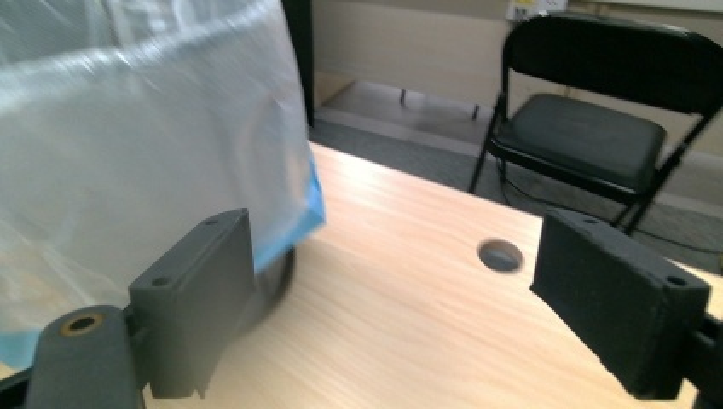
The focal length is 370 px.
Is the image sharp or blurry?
The image is somewhat soft and blurry, especially on the left side.

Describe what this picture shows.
A pair of dark gripper jaws is over a light wood table with a translucent plastic bag lining a container on the left, and a black folding chair stands behind the table.

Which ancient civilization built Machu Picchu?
Machu Picchu was built by the Inca in the 15th century.

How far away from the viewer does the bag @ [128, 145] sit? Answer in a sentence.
The camera is 0.182 metres from the bag @ [128, 145].

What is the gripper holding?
Nothing; its jaws are open.

